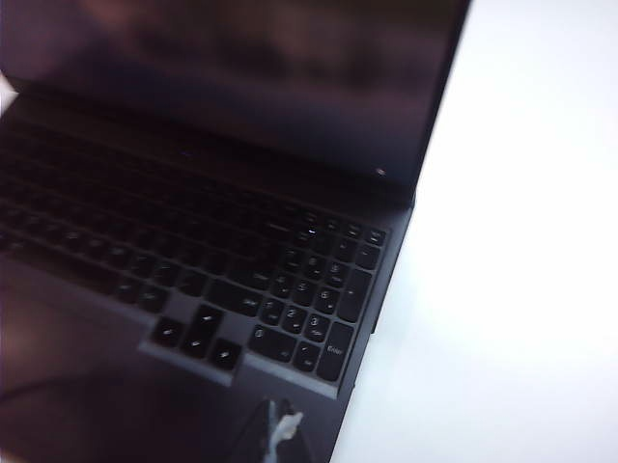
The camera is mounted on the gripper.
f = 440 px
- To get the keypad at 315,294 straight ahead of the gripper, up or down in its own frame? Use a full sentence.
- To aim directly at the keypad at 315,294, the end effector must shift, in its own frame, down.
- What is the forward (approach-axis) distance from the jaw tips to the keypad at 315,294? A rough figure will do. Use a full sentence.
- The along-axis distance from the fingertips to the keypad at 315,294 works out to 16 cm.
